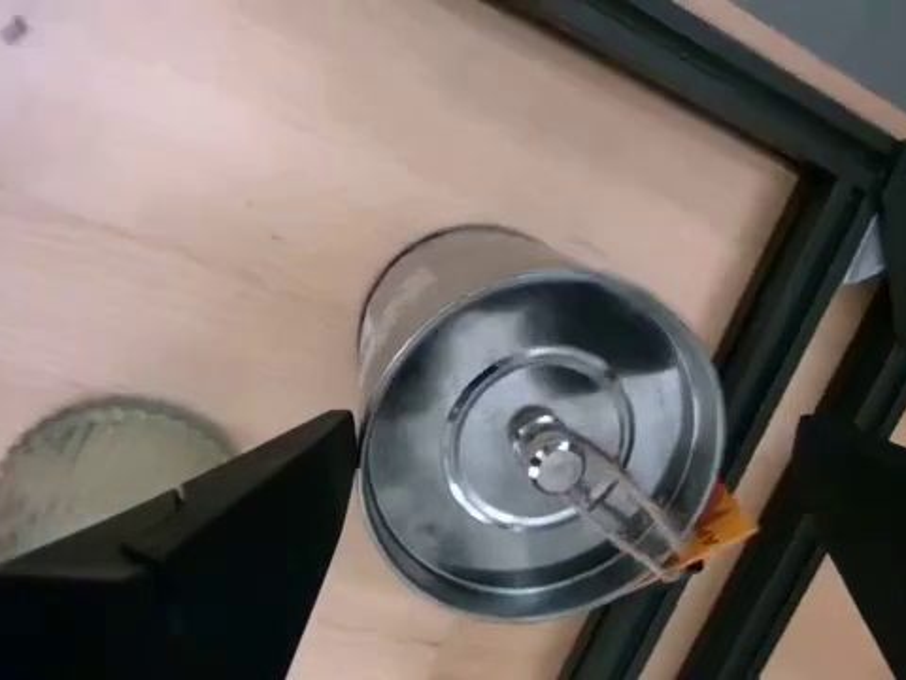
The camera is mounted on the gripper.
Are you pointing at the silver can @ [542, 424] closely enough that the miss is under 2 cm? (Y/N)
Y
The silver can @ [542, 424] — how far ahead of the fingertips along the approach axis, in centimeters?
1.6 cm
